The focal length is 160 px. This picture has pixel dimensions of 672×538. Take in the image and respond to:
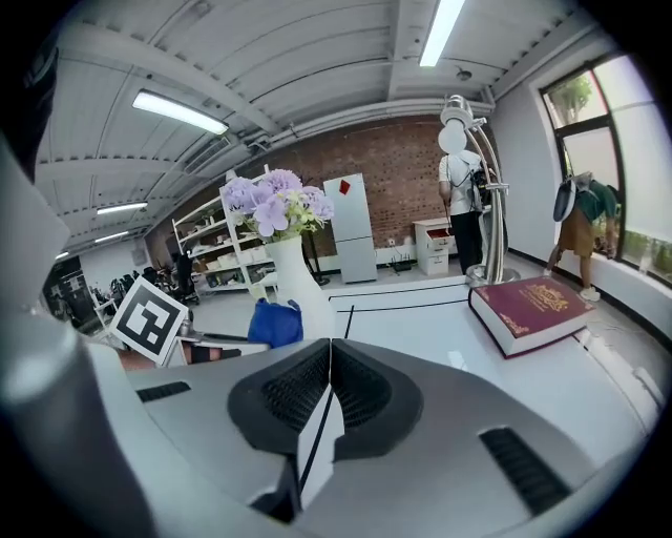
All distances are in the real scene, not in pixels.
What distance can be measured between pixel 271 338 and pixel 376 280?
220.2 cm

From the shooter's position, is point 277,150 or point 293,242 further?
point 277,150

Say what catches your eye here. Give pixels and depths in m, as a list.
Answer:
- pot (296, 289): 0.242 m
- cloth (275, 322): 0.210 m

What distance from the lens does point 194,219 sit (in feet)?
9.368

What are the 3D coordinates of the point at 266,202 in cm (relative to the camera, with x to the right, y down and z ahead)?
(-7.3, -6.7, 15.6)

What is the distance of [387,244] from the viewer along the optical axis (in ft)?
8.425

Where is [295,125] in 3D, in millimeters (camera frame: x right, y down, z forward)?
(-696, -2492, 2251)

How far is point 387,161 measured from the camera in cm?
218.4

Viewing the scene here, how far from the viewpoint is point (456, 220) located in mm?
1200

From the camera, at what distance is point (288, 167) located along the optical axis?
250.8 centimetres

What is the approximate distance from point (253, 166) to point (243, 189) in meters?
3.383

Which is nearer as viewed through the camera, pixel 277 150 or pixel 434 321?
pixel 434 321

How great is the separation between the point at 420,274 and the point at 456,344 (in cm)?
217.6

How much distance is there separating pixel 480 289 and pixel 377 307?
0.224 metres

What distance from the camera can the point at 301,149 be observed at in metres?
2.372

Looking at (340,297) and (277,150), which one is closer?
(340,297)

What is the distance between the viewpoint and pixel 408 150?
206.3cm

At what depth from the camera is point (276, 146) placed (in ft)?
7.437
